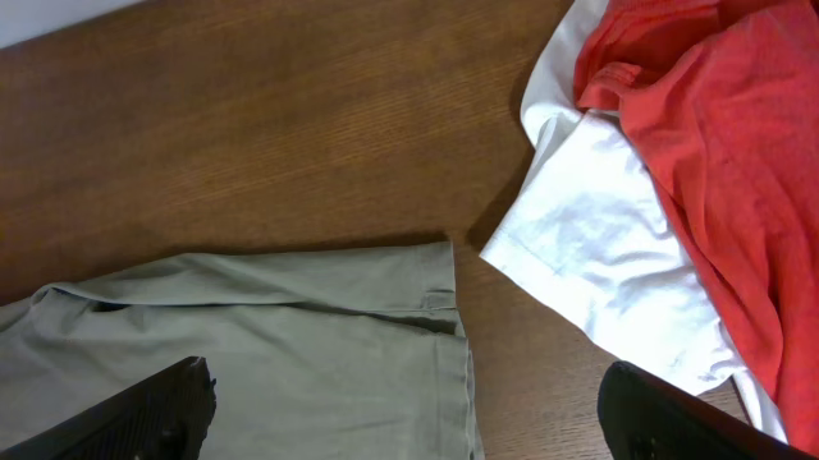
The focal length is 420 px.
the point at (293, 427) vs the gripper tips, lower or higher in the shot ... Lower.
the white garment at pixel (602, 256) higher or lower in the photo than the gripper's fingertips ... Higher.
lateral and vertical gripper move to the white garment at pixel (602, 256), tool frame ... Right: 11 centimeters and down: 4 centimeters.
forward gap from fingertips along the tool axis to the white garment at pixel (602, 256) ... 13 centimeters.
